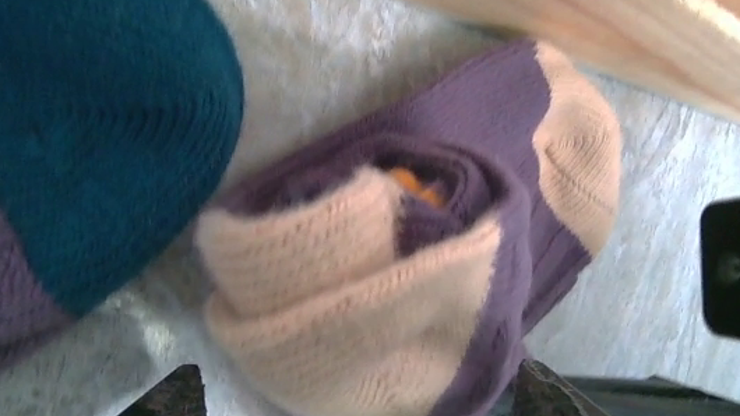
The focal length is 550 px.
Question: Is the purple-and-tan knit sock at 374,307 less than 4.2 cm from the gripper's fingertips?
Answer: yes

